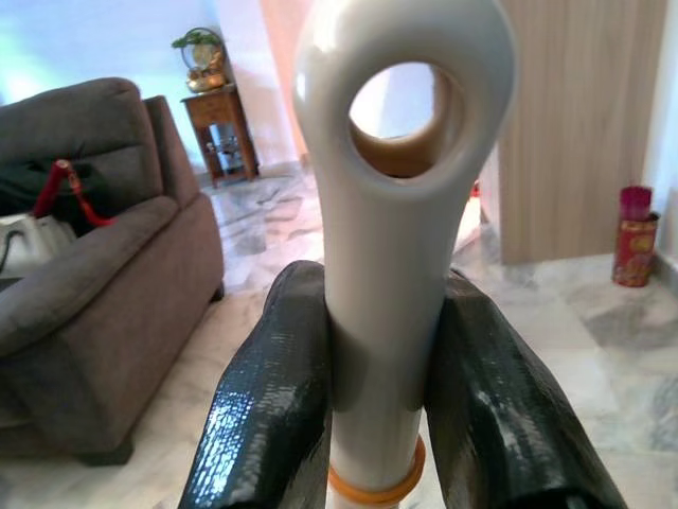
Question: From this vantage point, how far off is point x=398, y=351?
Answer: About 73 mm

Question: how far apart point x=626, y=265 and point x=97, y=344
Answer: About 1476 mm

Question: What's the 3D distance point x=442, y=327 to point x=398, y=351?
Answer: About 9 mm

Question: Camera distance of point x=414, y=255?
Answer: About 64 mm

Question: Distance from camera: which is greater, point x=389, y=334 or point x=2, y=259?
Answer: Point x=2, y=259

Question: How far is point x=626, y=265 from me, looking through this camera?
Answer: About 1320 mm

